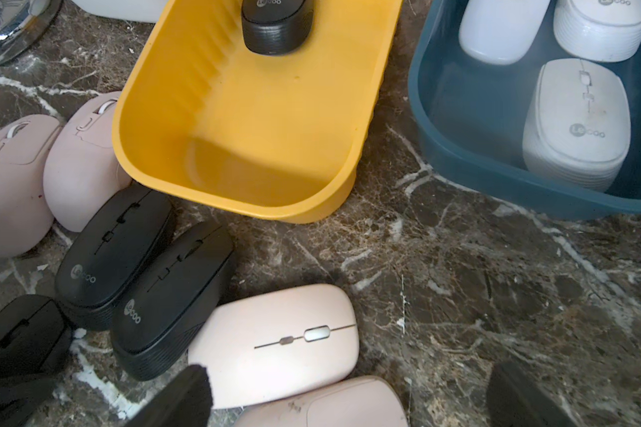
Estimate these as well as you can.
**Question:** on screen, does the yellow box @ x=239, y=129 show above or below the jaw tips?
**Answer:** above

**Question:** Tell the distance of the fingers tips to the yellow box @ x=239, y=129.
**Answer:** 22.4 centimetres

